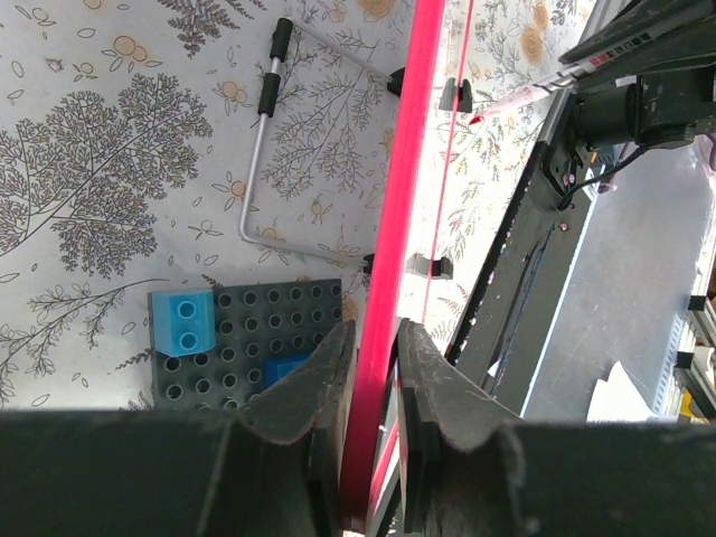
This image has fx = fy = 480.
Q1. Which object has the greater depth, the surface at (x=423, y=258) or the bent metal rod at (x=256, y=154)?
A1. The surface at (x=423, y=258)

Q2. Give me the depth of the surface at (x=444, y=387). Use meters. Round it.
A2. 0.09 meters

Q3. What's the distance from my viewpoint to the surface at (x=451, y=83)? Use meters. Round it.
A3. 0.42 meters

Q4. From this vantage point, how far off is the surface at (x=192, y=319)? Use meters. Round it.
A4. 0.26 meters

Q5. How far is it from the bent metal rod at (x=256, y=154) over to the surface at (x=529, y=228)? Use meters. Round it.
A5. 0.31 meters

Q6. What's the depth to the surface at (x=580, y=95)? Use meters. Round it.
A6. 0.54 meters

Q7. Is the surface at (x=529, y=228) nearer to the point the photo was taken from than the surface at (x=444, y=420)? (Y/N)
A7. N

